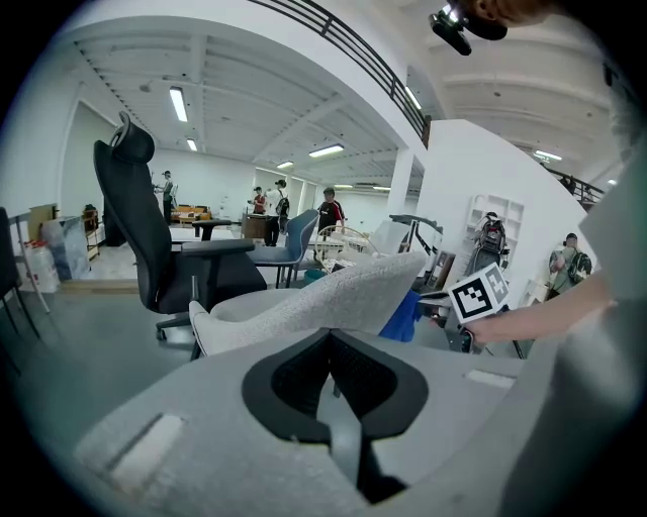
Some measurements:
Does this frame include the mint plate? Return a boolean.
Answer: False
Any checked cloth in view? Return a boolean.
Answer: False
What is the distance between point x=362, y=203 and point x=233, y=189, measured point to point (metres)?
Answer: I'd say 4.78 m.
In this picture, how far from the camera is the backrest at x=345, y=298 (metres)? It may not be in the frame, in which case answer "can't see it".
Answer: Depth: 0.13 m.
